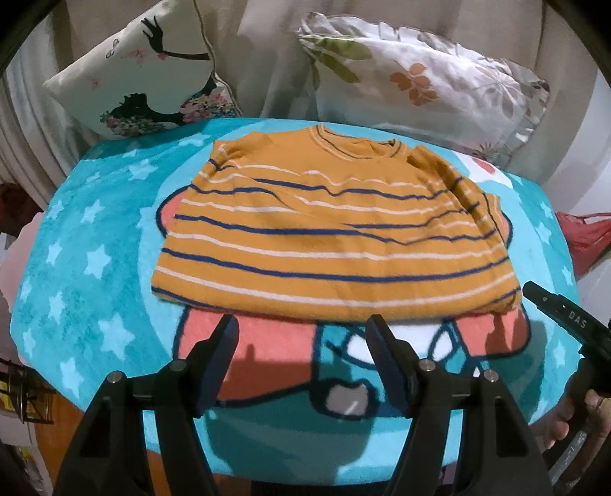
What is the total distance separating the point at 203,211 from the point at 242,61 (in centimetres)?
30.0

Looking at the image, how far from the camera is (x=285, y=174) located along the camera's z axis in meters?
0.250

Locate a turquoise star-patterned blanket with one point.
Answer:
(88,267)

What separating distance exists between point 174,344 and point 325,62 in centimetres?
41.2

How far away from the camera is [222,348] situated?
91 mm

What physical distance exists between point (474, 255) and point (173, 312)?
31.5 cm

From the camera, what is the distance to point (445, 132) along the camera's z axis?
32.4cm

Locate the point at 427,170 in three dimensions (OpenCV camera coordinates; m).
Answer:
(0.174, -0.117, 0.281)

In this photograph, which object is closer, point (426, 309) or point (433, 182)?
point (426, 309)

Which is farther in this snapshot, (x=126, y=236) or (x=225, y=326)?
(x=126, y=236)

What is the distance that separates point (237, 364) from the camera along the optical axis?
185 mm

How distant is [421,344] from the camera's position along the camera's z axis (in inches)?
7.76

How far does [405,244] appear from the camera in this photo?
0.671ft

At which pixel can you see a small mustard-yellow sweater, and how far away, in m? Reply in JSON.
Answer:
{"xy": [325, 232], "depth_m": 0.201}

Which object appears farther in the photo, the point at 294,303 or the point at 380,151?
the point at 380,151

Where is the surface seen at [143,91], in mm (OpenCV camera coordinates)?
(-247, -251, 232)

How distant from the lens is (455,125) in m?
0.301

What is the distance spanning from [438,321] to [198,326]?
0.784 feet

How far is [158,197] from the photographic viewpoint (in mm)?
274
